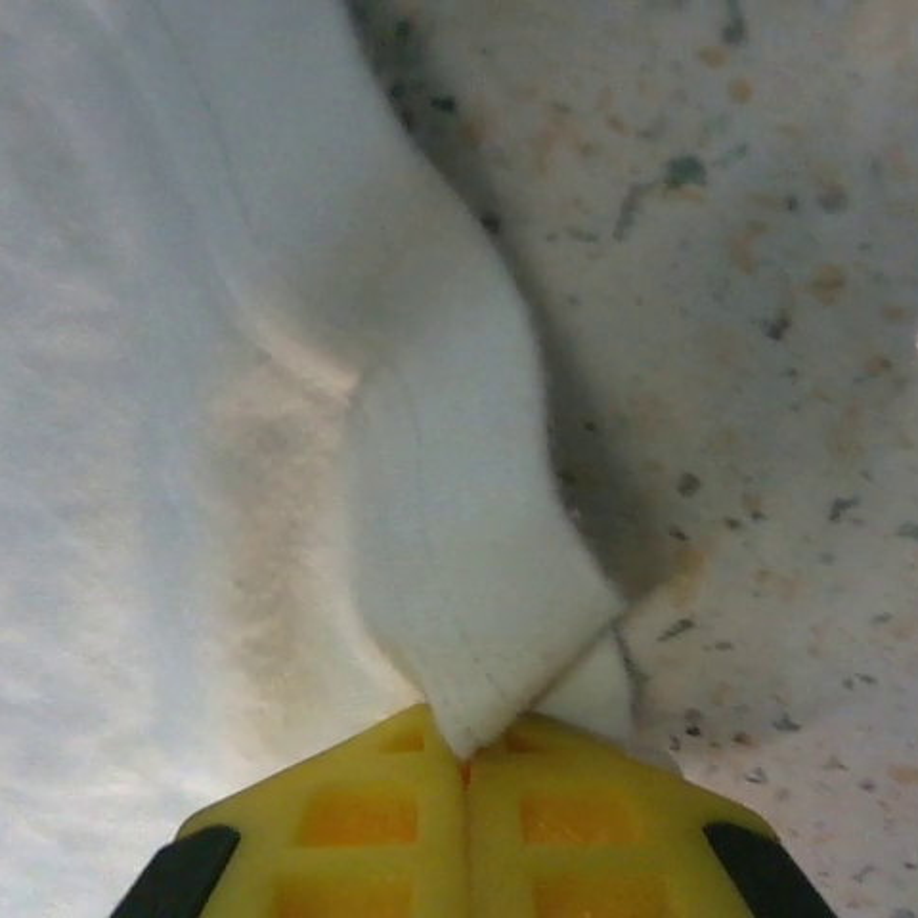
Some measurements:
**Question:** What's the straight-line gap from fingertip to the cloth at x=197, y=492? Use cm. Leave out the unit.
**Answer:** 4.5

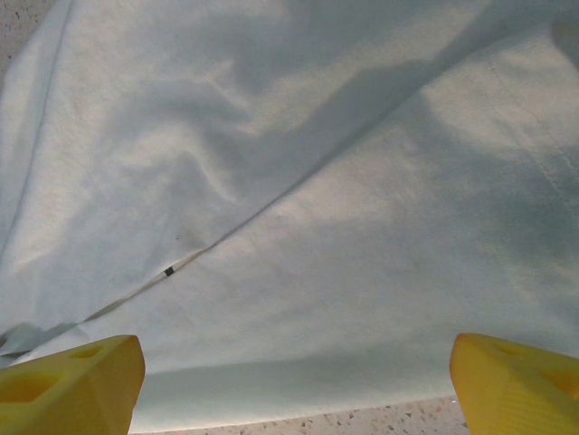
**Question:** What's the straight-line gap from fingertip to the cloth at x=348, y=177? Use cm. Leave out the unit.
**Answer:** 7.1

